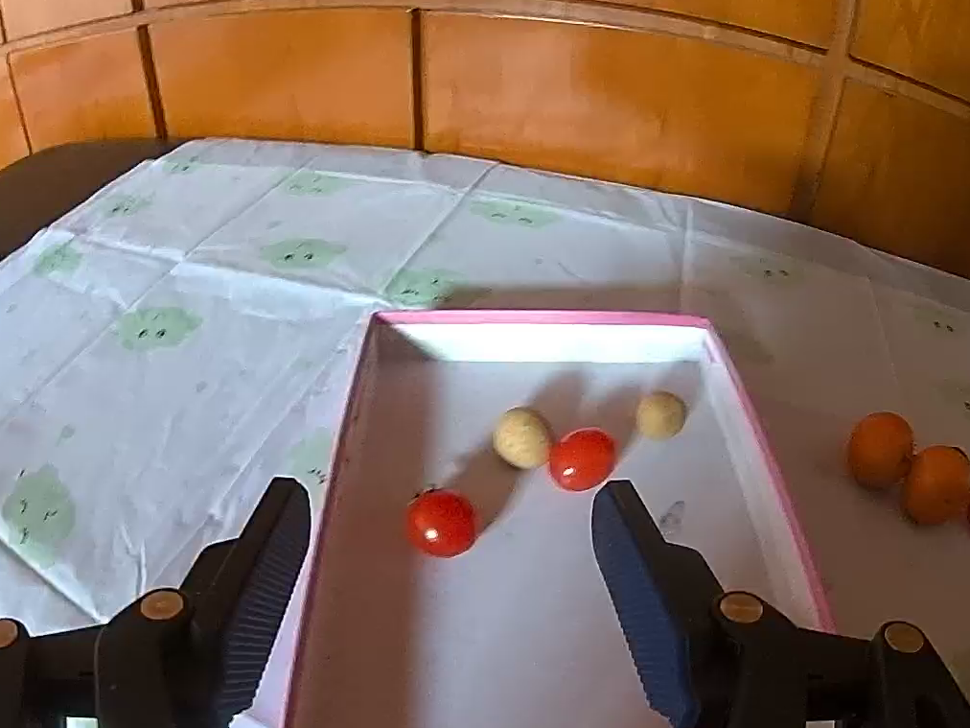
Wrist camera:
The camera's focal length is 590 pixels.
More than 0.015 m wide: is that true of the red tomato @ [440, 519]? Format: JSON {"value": true}
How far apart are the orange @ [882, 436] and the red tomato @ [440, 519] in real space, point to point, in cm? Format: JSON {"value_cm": 22.1}
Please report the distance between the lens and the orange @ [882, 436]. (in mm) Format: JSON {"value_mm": 233}
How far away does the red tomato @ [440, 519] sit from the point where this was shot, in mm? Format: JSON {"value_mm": 217}
